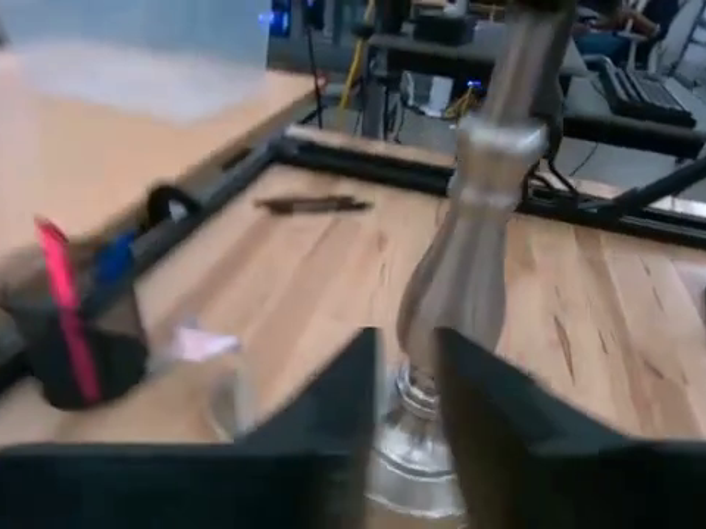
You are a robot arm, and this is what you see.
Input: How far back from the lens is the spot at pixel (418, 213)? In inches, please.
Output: 26.2
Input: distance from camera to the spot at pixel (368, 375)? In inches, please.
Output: 3.1
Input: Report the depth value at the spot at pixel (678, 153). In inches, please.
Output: 38.4
